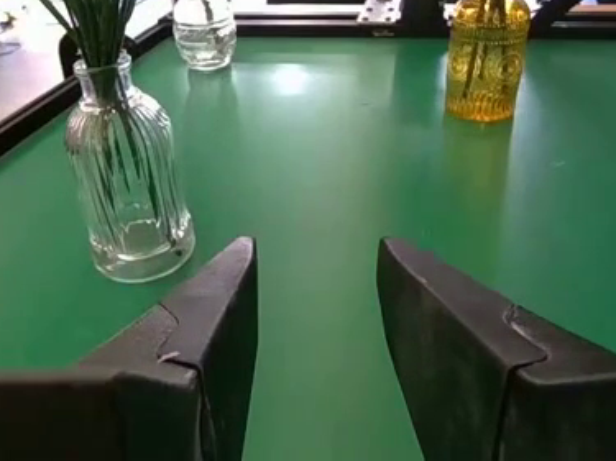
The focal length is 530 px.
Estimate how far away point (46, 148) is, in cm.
48.6
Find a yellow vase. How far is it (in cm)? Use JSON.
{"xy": [490, 25], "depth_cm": 43.7}
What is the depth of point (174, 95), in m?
0.577
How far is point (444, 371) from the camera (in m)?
0.074
